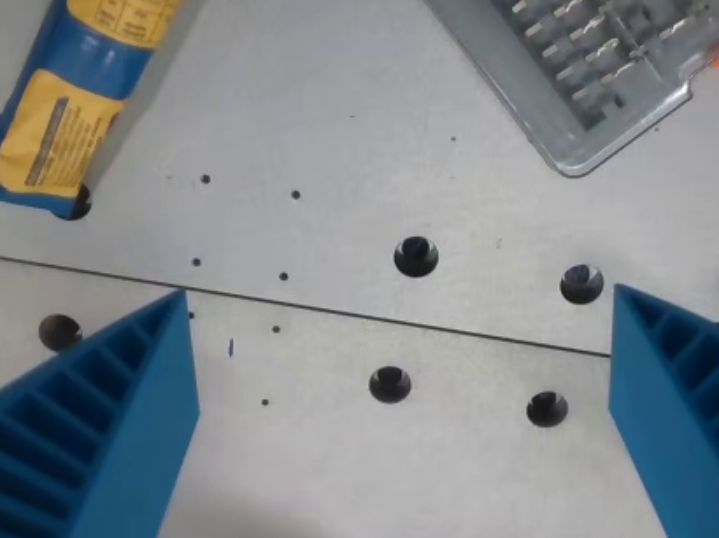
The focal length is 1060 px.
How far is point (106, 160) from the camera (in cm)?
41.9
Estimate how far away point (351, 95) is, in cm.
40.9
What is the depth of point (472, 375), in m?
0.464
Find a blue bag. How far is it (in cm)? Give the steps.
Pixel: (109, 28)
Edge pixels: (49, 9), (151, 55)
Size in the image = √((151 - 49)² + (55 - 9)²) = 112 px
Actual size ≈ 3.8 cm
Depth = focal length × actual size / size in the image = 1060 × 3.8 / 112 = 36.0 cm
